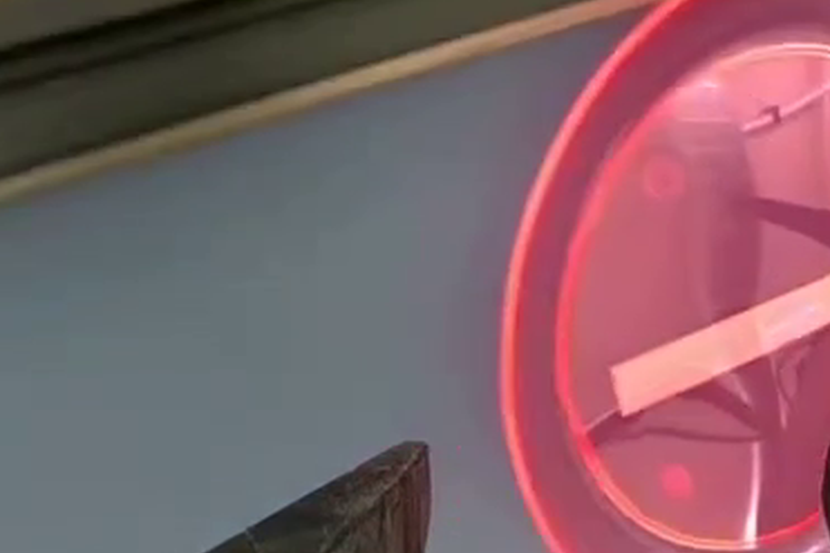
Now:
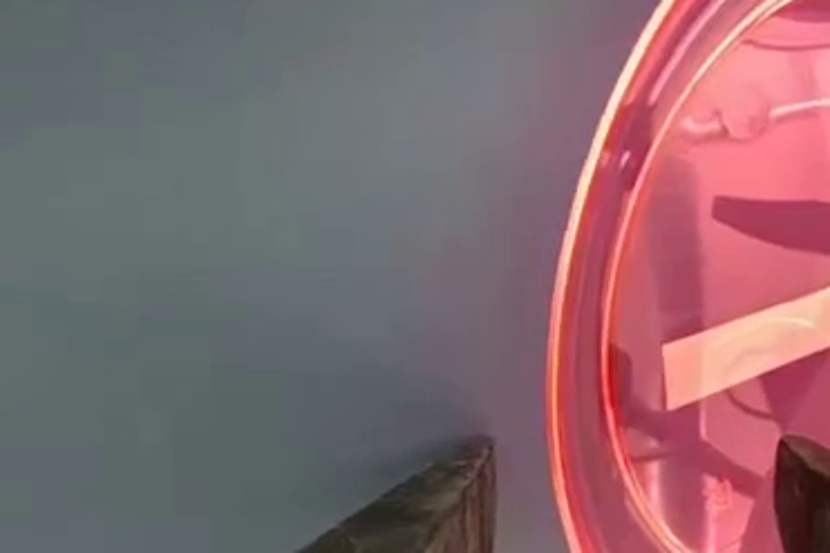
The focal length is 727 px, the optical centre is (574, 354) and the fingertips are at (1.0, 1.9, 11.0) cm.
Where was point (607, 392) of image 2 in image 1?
[566, 402]
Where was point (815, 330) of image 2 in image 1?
[764, 336]
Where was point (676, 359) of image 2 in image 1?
[625, 374]
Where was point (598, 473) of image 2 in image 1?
[560, 468]
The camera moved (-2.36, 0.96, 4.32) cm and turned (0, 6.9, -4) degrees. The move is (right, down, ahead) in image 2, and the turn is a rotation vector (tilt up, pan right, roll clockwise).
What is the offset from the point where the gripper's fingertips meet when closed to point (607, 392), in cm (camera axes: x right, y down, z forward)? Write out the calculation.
Match in image 1: (566, 402)
Lens distortion: small
With the camera's turn undone = (566, 402) rotated by (0, -6.9, 4) degrees = (475, 399)
Shift in x = 475 - 607 = -132 px
Pixels from centre = 475 - 574 = -99 px
Depth = (focal length * move right - pixels from centre * move ahead) / shift = (727 * (-2.36) - (-99) * 4.32) / (-132) = (-1715.72 - (-427.68)) / (-132) = -1288.04 / (-132) = 9.8 cm
Right of the camera = (x - centre x) * depth / focal length = (607 - 574) * 9.8 / 727 = 0.4 cm
Down from the camera = (y - centre y) * depth / focal length = (392 - 354) * 9.8 / 727 = 0.5 cm
From the fingertips = (right, down, depth) - fingertips = (0.4, 0.5, 9.8) - (1.0, 1.9, 11.0) = (-0.6, -1.4, -1.2) cm
Is that point where the fingertips would close? maybe
